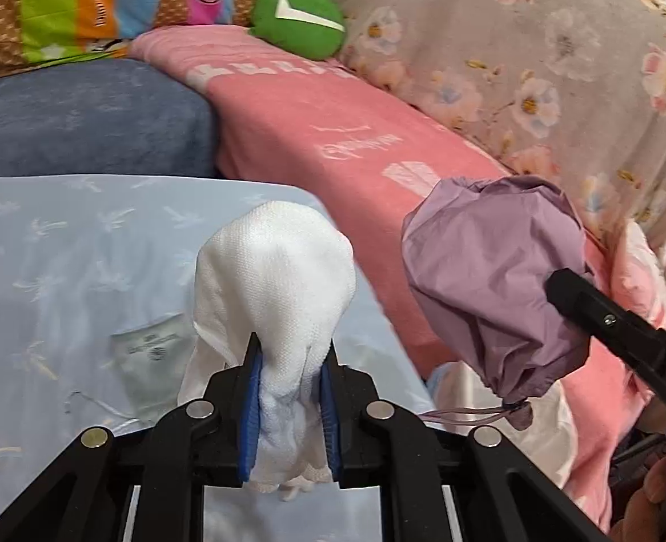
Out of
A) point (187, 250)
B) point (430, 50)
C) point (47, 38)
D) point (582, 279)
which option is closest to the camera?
point (582, 279)

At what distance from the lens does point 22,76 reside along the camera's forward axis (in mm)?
483

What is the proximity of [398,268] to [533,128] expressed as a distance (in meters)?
0.730

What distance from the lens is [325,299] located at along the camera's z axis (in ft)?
0.369

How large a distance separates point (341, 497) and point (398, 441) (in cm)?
24.8

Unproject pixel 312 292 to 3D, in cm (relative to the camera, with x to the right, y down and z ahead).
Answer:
(-0.6, 0.7, 10.9)

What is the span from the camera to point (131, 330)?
28.3cm

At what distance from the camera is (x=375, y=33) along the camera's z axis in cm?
99.5

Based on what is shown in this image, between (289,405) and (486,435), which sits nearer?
(486,435)

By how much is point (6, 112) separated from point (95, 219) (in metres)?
0.415

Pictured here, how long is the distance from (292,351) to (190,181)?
1.420ft

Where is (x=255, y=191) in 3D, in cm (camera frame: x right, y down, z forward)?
(-11.3, -11.8, 50.1)

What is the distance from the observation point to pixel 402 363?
0.394 metres

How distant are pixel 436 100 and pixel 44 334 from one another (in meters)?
1.174

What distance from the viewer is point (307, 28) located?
3.278ft

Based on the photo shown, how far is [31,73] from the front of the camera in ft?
1.659

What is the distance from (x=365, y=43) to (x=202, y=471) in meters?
1.293

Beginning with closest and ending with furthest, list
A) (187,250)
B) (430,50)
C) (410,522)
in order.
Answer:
(410,522) < (187,250) < (430,50)

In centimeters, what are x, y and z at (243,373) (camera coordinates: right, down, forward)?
(-2.4, 2.9, 9.2)

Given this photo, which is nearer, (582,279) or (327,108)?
(582,279)

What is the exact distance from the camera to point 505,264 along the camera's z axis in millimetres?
154

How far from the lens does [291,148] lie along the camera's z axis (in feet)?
1.961

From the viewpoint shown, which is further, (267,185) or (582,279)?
(267,185)
